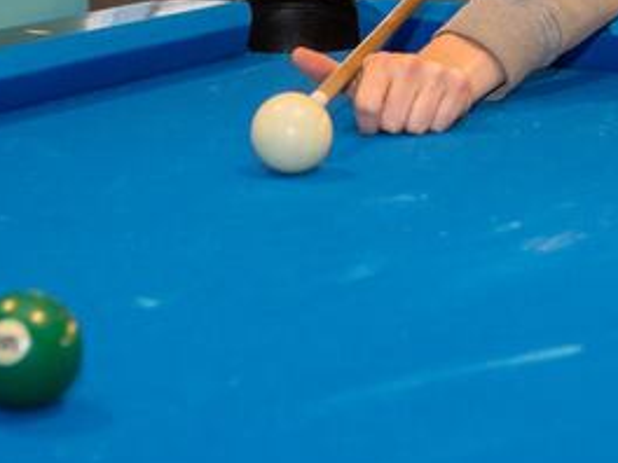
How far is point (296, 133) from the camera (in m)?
1.389
